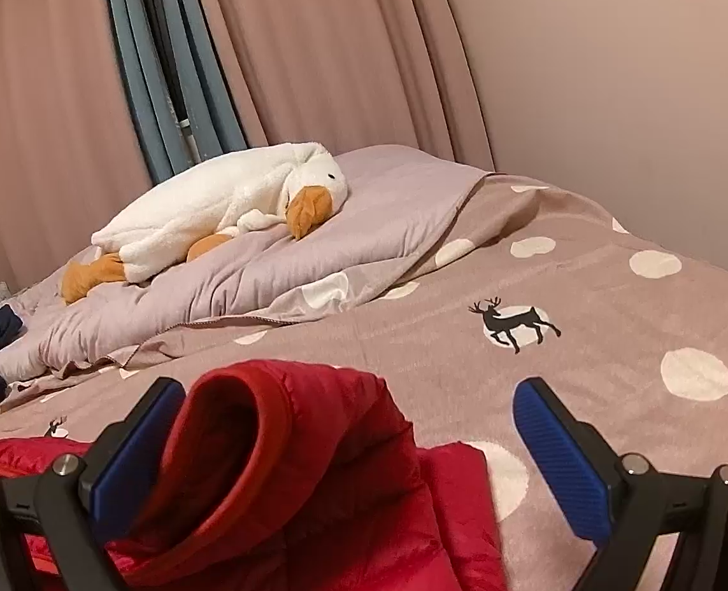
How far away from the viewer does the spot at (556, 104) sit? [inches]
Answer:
37.8 in
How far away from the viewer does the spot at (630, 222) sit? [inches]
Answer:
33.8 in
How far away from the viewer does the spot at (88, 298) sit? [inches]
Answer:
25.0 in
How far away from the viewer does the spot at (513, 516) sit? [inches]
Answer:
7.8 in
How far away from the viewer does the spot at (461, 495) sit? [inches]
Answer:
7.4 in
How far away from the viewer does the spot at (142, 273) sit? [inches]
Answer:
27.8 in
